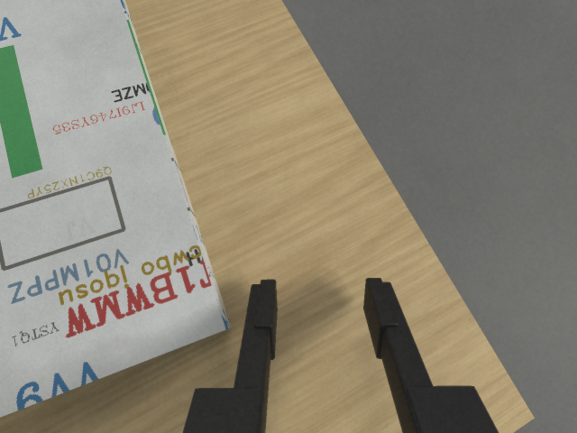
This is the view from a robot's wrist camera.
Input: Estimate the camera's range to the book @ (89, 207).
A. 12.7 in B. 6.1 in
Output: B
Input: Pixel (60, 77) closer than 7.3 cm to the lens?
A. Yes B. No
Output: B
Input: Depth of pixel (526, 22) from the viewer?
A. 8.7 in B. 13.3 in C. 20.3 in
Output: A
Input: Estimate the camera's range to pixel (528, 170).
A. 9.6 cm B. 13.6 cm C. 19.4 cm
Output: C
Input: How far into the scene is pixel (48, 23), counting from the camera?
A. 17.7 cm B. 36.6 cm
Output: A
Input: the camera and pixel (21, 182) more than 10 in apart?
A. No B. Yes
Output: A
